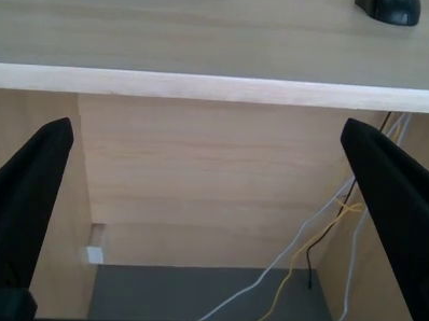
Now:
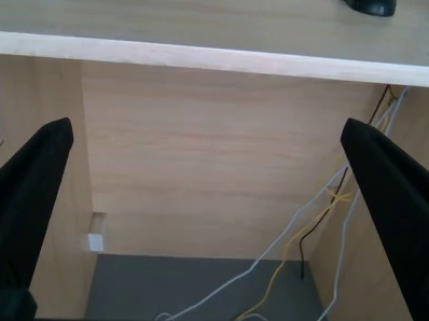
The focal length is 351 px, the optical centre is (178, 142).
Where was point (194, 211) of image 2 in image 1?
[197, 221]
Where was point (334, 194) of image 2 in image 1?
[343, 203]
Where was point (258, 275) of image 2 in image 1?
[265, 285]
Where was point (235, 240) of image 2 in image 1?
[240, 249]
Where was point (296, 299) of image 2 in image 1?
[304, 310]
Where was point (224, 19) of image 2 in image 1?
[228, 35]
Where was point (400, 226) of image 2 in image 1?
on the gripper
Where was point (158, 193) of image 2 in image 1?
[160, 203]
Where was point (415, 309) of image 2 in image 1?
on the gripper
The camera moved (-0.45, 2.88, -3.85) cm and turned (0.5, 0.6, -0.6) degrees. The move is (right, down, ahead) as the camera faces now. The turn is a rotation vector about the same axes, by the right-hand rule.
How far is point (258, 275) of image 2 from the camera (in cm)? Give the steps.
In image 1: (265, 285)
Lens distortion: small
Corrected for the turn = (265, 285) rotated by (-0.5, -0.6, 0.6) degrees = (260, 289)
Parallax in y = 289 - 275 = 14 px
Pixels from centre = 289 - 142 = 147 px
Depth = (focal length * move down - pixels from centre * move ahead) / parallax = (351 * 2.88 - 147 * (-3.85)) / 14 = (1010.88 - (-565.95)) / 14 = 1576.83 / 14 = 112.6 cm
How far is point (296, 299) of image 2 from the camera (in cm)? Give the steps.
In image 1: (304, 310)
Lens distortion: small
Corrected for the turn = (304, 310) rotated by (-0.5, -0.6, 0.6) degrees = (299, 314)
Parallax in y = 314 - 299 = 15 px
Pixels from centre = 314 - 142 = 172 px
Depth = (focal length * move down - pixels from centre * move ahead) / parallax = (351 * 2.88 - 172 * (-3.85)) / 15 = (1010.88 - (-662.2)) / 15 = 1673.08 / 15 = 111.5 cm
